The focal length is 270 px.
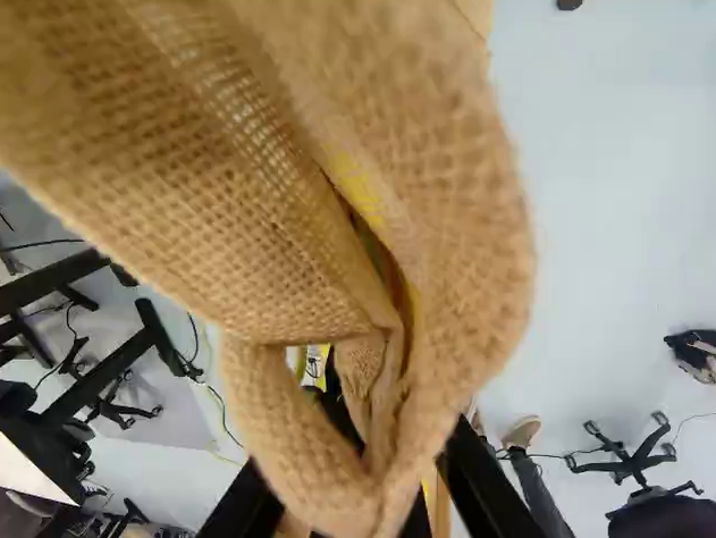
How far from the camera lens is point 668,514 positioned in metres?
1.052

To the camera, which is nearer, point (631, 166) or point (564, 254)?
point (631, 166)

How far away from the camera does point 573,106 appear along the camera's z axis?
908 mm

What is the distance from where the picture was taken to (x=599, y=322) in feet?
4.119

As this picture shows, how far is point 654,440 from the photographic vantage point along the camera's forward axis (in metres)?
1.392

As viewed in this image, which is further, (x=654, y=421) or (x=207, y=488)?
(x=207, y=488)

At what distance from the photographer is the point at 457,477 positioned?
3.77 inches

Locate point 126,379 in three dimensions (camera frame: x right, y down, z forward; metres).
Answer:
(-1.564, 0.749, 1.864)

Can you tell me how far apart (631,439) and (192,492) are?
3.630m

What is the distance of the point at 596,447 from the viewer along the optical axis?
1.616 meters

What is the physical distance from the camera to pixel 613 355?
132.3 cm

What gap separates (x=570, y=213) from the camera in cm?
106.4

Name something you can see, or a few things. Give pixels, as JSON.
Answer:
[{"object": "gathered burlap handle", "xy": [337, 479]}]

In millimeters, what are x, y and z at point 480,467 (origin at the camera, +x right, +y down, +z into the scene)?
(42, 69, 90)

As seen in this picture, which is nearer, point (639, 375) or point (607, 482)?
point (639, 375)

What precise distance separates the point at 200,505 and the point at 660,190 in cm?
422.6

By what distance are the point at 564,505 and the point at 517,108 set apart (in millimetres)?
2768

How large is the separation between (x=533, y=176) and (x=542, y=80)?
30.7cm
